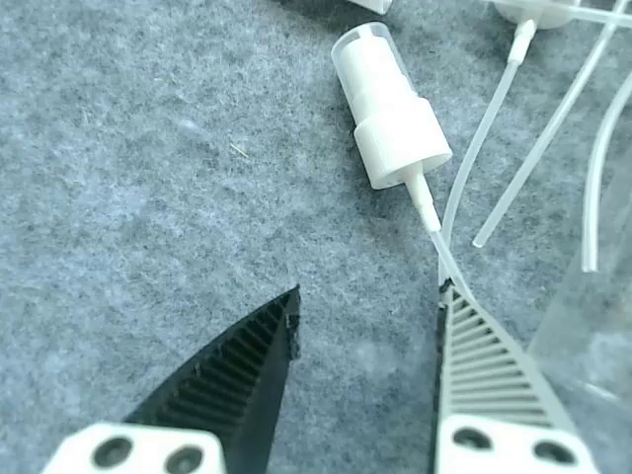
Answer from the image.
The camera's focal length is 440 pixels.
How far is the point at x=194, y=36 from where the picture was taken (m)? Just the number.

0.141

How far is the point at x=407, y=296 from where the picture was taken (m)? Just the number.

0.135

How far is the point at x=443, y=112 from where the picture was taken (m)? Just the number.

0.137

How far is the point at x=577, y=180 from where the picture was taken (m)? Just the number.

0.135

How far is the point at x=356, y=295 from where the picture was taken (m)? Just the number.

0.135

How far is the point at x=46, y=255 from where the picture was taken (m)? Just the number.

0.139

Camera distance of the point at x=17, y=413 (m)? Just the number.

0.136

